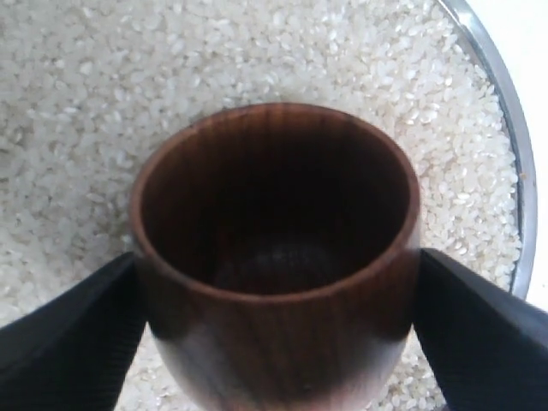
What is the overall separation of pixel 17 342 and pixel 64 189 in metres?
0.07

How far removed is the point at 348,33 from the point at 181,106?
6.2cm

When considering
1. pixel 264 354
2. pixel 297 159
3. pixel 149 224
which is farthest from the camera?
pixel 297 159

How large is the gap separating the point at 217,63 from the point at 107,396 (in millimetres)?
98

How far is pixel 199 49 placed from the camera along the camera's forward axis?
13.4 cm

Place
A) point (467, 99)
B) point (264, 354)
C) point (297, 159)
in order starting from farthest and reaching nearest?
point (467, 99) → point (297, 159) → point (264, 354)

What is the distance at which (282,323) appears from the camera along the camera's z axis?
3.04 inches

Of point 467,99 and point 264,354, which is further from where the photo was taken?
point 467,99

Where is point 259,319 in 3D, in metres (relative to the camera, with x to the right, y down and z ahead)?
(-0.002, 0.024, 0.077)

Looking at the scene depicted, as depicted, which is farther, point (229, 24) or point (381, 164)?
point (229, 24)

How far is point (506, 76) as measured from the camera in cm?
15.9

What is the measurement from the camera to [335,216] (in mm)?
132

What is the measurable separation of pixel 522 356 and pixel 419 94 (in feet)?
0.32

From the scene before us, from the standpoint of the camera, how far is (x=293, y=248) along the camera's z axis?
141mm

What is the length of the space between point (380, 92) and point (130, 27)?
0.09 metres

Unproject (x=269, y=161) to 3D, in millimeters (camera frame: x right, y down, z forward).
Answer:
(-1, -8, 127)

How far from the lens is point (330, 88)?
0.474 feet

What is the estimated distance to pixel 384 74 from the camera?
0.15m

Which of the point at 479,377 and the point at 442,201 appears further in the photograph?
the point at 442,201

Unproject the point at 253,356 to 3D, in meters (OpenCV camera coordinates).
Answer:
(-0.004, 0.033, 0.082)

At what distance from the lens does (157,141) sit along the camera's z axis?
135 mm

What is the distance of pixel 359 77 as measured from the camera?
0.15 metres

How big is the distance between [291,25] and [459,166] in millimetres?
79
